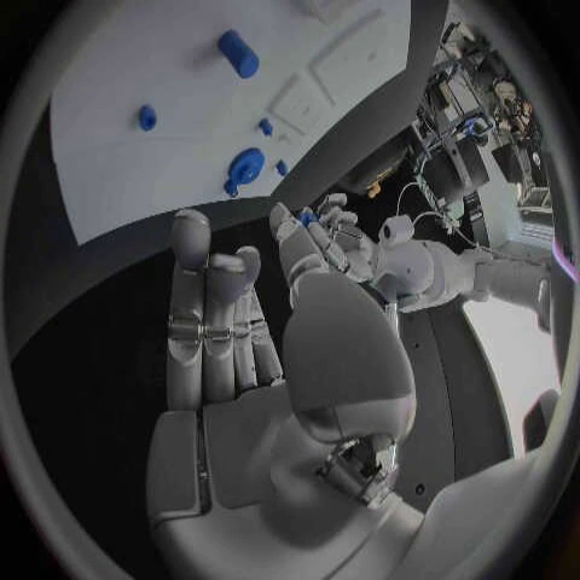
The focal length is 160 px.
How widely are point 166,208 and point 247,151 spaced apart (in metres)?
0.132

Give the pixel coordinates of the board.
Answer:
(145, 158)

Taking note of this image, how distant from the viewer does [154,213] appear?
0.171m

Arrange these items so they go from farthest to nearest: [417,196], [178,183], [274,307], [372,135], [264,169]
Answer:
[417,196] → [274,307] → [372,135] → [264,169] → [178,183]

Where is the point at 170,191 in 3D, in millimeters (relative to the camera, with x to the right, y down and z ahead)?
(-148, -102, 166)

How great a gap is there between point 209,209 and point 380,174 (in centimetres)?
154.8

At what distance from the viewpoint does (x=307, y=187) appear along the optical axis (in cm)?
52.3

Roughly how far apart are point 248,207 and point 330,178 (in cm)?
36.7

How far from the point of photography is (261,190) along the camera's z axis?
0.337 meters

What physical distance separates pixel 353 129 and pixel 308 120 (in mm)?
192

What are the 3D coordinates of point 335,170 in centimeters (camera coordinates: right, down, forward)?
(18.3, -34.8, 52.2)

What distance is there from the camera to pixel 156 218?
0.191 meters

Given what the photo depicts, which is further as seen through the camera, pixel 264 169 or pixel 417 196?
pixel 417 196

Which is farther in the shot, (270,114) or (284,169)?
(284,169)

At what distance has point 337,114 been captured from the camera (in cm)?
21.7

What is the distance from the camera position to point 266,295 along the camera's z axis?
79.9 cm

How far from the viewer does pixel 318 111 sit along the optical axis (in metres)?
0.190

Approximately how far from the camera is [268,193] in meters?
0.379
